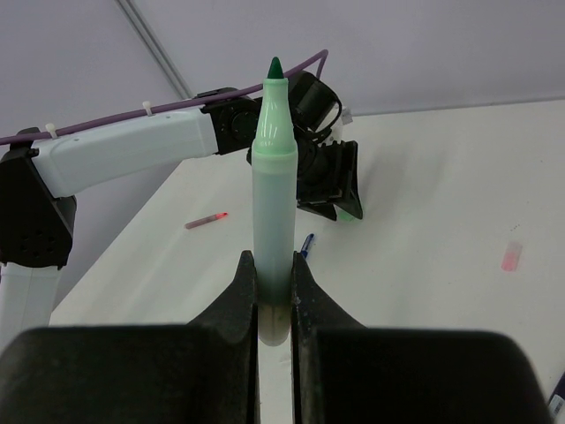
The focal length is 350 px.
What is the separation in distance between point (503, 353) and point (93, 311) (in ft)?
2.596

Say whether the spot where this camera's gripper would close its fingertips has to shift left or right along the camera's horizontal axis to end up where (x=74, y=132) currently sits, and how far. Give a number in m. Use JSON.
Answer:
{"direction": "left", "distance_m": 0.209}

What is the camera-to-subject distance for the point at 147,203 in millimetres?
899

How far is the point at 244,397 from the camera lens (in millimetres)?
60

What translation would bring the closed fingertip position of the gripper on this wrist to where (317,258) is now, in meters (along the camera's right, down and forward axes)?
(0.060, 0.051, 0.401)

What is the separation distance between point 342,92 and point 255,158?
75.1cm

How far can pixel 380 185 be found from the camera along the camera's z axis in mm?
602

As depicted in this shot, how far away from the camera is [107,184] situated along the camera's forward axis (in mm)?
874

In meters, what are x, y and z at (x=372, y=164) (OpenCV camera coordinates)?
(0.171, -0.090, 0.646)

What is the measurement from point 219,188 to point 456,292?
54.7cm

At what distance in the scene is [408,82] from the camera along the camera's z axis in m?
0.703

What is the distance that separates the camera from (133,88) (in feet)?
2.951

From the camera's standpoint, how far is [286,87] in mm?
97

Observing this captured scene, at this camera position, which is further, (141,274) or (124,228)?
(124,228)

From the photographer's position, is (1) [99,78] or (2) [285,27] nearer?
(2) [285,27]

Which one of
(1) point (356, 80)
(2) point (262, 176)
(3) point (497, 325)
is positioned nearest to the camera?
(2) point (262, 176)

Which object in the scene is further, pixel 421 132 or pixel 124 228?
pixel 124 228

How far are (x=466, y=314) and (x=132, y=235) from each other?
2.347 feet

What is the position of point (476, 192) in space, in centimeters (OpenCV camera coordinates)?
(29.3, -3.1, 51.2)

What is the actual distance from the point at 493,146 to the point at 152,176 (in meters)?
0.825

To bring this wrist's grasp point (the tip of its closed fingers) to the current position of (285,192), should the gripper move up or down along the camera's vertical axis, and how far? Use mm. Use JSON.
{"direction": "up", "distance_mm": 27}

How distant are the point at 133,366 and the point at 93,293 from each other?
0.812 metres

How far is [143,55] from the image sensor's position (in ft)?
2.985

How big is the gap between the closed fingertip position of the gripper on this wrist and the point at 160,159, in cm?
27.3

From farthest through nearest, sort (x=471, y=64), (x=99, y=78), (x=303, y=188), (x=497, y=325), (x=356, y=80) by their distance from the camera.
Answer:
(x=99, y=78) → (x=356, y=80) → (x=471, y=64) → (x=303, y=188) → (x=497, y=325)

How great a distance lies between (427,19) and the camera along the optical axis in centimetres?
60.0

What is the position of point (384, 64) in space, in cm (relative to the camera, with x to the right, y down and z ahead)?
(21.1, -30.3, 69.6)
